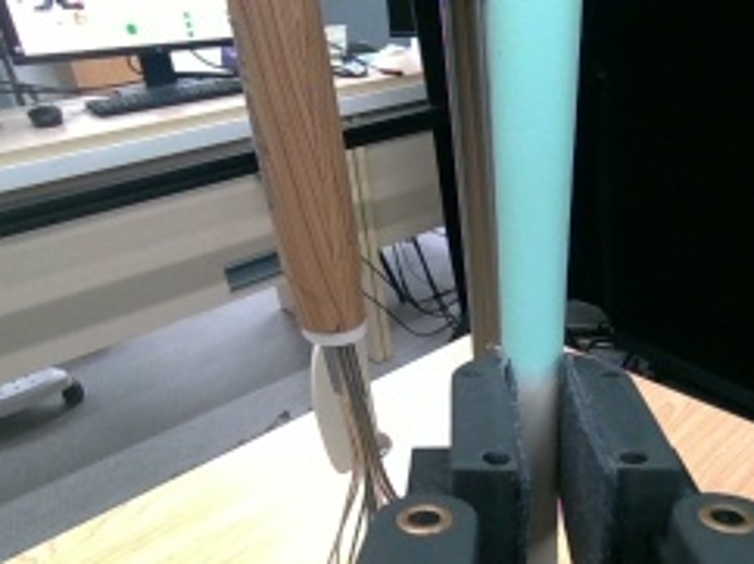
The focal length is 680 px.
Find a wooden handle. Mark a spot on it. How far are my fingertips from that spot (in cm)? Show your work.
Where the fingertips would meet: at (522, 419), depth: about 11.4 cm
Wooden handle: at (272, 32), depth: about 12.8 cm
Forward = object depth - fingertip depth = 12.8 - 11.4 = 1.4 cm
Right of the fingertips: about -4.6 cm
Down from the fingertips: about -7.3 cm
Distance = sqrt(forward^2 + right^2 + down^2) = sqrt(1.4^2 + (-4.6)^2 + (-7.3)^2) = 8.7 cm
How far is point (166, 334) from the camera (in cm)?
215.4
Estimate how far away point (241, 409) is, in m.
1.76
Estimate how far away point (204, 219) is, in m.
1.46
